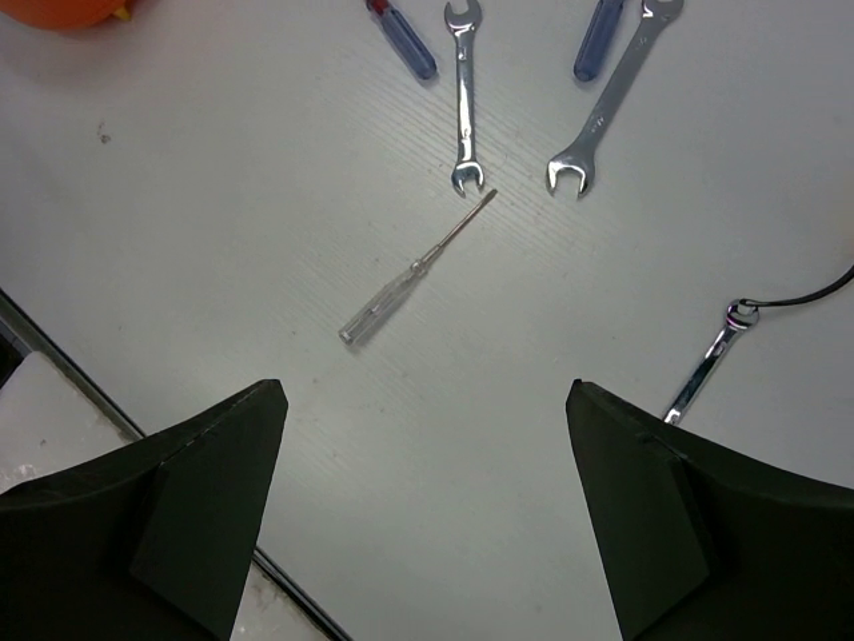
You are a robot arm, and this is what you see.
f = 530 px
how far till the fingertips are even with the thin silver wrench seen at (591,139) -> approx. 21.6 centimeters
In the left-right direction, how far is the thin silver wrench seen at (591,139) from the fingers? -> 10.4 centimeters to the right
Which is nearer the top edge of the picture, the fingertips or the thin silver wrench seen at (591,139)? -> the thin silver wrench seen at (591,139)
